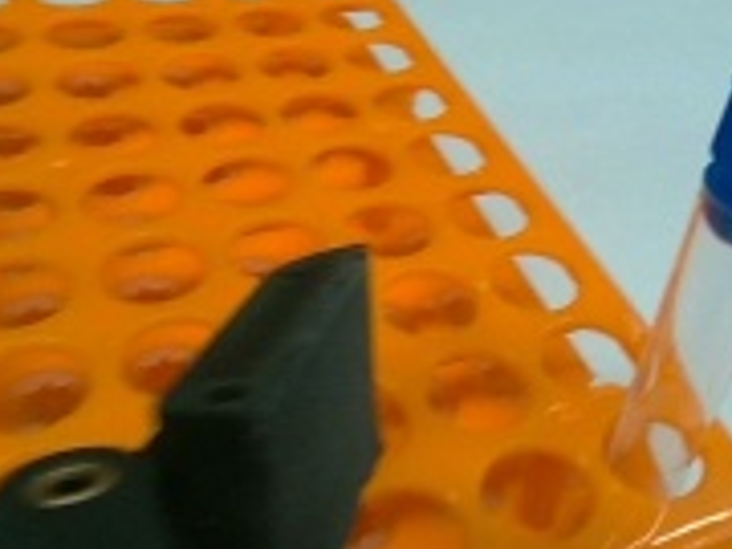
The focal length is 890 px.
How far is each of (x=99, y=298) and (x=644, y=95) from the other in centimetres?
23.5

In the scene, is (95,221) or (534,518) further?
(95,221)

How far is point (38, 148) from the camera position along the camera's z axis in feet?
0.657

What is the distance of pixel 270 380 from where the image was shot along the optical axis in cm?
7.4

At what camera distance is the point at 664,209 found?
27.6 cm

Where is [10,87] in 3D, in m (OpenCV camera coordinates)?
(-0.077, -0.042, 0.217)

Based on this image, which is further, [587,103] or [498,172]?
[587,103]

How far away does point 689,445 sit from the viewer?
135mm

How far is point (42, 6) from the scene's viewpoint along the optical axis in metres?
0.245

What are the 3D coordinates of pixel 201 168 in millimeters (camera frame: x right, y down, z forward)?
(-33, -22, 196)

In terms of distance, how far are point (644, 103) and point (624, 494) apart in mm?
222

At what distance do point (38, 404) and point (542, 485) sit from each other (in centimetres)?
8.1

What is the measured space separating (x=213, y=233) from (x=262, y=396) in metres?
0.111

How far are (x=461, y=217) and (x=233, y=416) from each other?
129 mm

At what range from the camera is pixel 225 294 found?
0.168 m

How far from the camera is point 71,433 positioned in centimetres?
14.5

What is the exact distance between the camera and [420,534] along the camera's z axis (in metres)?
0.135

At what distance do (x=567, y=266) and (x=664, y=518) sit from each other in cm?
6.1

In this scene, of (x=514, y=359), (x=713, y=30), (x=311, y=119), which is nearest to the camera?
(x=514, y=359)

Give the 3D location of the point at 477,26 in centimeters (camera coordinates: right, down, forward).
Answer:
(4.6, -10.1, 35.9)

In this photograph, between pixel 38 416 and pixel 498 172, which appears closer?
pixel 38 416

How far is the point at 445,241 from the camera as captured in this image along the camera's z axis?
18.2 centimetres

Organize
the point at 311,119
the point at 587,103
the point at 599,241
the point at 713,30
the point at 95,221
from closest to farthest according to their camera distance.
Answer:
1. the point at 95,221
2. the point at 311,119
3. the point at 599,241
4. the point at 587,103
5. the point at 713,30
